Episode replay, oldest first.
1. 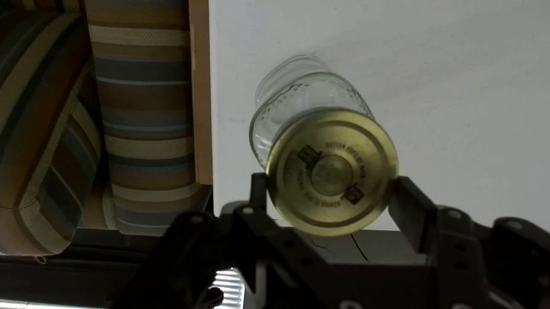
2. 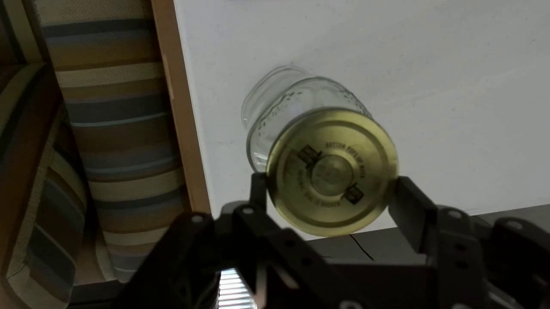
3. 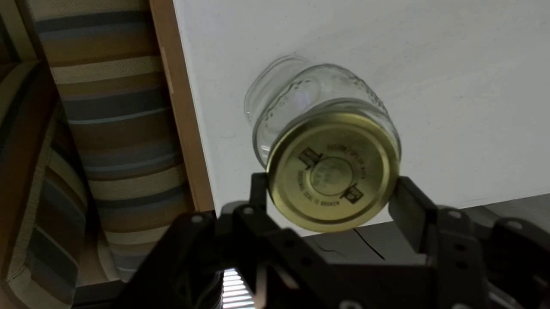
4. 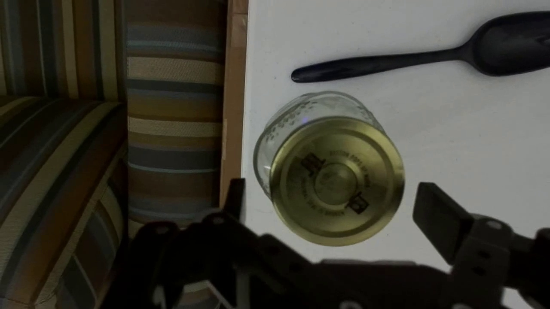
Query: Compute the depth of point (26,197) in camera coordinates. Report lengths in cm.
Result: 35.5
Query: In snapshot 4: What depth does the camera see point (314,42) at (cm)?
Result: 30.4
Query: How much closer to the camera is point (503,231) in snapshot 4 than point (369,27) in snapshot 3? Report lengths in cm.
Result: 19.2
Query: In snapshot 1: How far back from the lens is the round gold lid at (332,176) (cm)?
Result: 15.9
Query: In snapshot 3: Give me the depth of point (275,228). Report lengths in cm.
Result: 11.0
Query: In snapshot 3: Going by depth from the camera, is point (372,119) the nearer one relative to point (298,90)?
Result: Yes.
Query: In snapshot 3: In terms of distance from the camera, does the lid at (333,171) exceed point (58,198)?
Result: No.
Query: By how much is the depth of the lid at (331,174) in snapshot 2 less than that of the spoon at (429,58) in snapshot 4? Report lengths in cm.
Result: 14.1
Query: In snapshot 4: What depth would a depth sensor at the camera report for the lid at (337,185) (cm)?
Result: 15.6
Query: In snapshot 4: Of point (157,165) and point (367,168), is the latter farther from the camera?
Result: No.
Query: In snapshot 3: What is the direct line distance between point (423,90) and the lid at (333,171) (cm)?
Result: 23.2
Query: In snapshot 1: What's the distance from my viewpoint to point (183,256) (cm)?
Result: 9.5
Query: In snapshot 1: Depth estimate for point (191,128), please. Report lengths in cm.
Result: 40.5
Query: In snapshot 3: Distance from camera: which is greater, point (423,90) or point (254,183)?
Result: point (423,90)
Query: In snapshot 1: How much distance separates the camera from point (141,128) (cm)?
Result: 39.3
